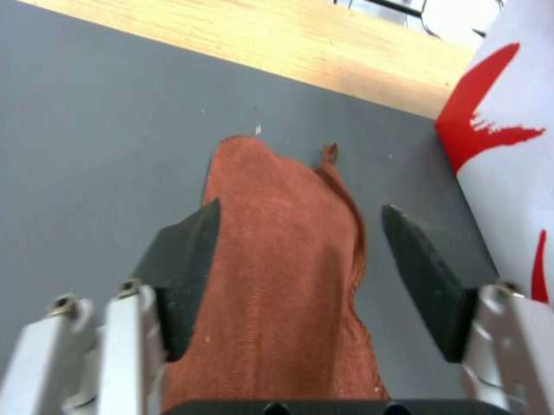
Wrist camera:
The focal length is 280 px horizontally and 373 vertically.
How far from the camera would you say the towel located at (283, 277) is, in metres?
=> 0.170 metres
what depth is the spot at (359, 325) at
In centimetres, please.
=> 17.3 centimetres
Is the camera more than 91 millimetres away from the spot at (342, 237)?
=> Yes
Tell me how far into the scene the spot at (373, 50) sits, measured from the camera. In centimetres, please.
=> 43.3 centimetres
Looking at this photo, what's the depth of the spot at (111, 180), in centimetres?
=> 19.6 centimetres
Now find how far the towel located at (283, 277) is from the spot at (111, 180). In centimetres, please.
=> 13.3 centimetres
